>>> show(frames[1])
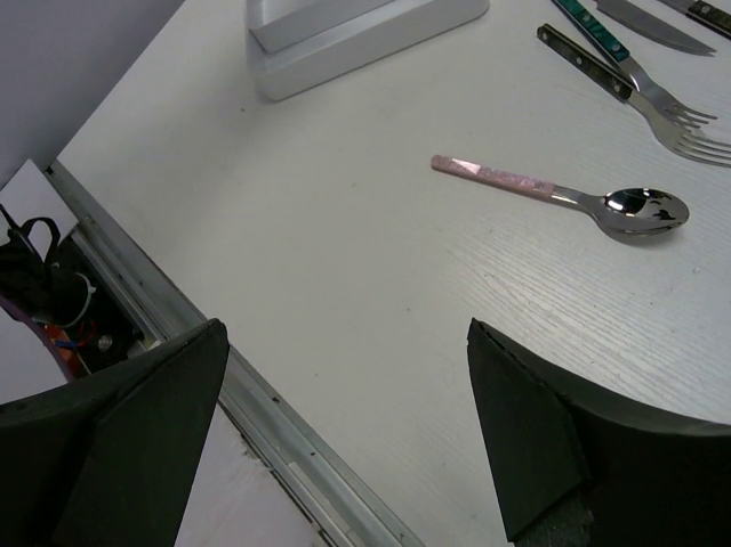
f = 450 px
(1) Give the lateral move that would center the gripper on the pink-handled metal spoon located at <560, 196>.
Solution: Close to 167 mm to the right.
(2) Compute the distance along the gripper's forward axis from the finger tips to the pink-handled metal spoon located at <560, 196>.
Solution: Roughly 208 mm ahead of the tips.
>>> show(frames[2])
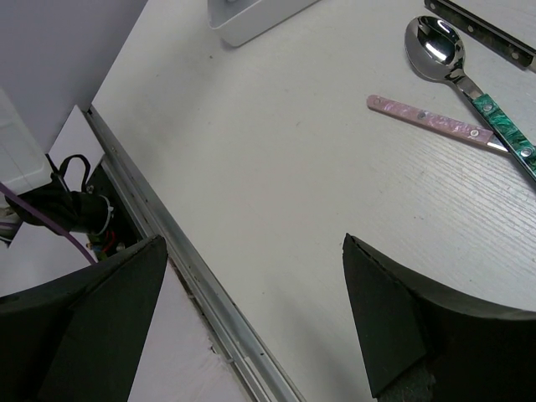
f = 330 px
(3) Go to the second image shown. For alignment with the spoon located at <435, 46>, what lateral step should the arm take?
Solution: 151 mm to the right, roughly.
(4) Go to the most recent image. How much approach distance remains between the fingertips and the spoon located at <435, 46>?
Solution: Around 205 mm forward.
